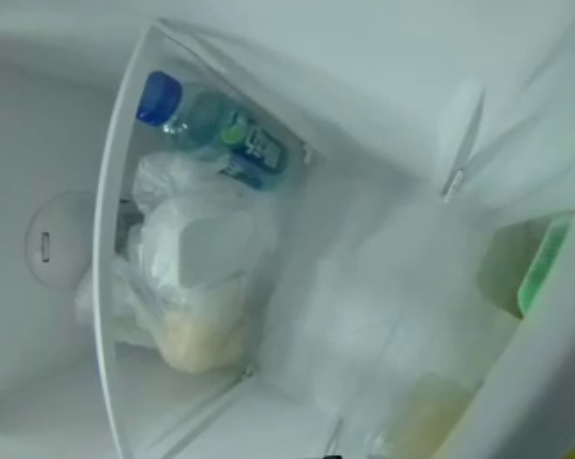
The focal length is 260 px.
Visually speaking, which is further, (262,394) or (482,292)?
(262,394)

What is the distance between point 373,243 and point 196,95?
28.0 cm

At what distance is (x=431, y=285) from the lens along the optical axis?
1.077 feet

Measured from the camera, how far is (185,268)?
0.266 m

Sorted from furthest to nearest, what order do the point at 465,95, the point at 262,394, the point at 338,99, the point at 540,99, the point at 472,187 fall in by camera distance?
the point at 262,394
the point at 472,187
the point at 338,99
the point at 465,95
the point at 540,99

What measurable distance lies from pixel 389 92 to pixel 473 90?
2.32 inches

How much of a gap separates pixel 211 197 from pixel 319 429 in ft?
1.233

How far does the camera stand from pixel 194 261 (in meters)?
0.275

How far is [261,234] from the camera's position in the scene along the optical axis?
38.6cm

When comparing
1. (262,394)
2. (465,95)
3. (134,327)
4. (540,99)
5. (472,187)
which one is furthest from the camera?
(262,394)

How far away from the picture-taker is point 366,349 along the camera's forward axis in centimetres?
36.7

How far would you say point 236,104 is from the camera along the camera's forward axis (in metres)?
0.267

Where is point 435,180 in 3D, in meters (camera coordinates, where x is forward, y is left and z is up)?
(0.300, -0.173, 0.069)

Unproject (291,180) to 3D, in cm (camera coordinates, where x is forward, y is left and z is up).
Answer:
(40.5, -0.4, 7.1)

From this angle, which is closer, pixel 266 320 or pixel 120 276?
pixel 120 276

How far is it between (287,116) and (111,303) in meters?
0.306

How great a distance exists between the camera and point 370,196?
1.257 ft

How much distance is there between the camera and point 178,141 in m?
0.248

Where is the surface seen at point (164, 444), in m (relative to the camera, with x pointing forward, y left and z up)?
(0.271, 0.181, -0.258)

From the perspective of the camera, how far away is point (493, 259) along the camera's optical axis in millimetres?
279

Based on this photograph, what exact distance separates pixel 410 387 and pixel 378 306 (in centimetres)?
14.3

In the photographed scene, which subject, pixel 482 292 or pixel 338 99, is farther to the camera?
pixel 482 292

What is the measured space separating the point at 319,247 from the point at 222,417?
1.002 feet
